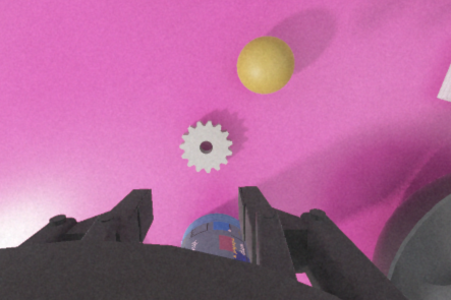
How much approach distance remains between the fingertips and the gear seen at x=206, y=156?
It's 10.1 cm.

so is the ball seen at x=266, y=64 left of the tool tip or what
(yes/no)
No.

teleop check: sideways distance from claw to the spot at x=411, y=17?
About 16.9 cm right.

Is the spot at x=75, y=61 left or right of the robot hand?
Left, that's it.

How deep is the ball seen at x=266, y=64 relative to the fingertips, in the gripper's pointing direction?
Estimated 7.2 cm.

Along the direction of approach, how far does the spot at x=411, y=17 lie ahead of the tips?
About 11.5 cm.

